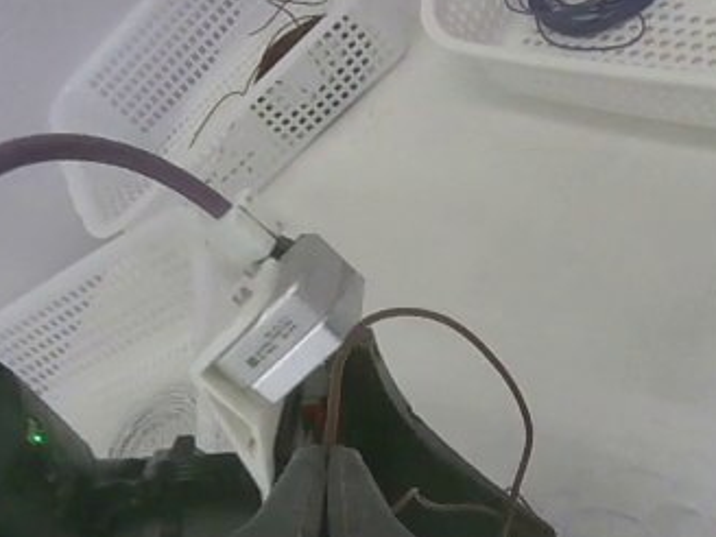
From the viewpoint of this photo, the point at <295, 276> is 25 centimeters away.
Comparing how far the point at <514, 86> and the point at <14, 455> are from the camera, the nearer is the point at <14, 455>.
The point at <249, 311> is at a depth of 25 centimeters.
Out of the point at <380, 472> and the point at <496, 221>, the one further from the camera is the point at <496, 221>.
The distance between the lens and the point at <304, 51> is 69 centimeters.
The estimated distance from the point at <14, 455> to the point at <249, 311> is 8 centimeters.
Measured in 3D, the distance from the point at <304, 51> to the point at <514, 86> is 17 centimeters.
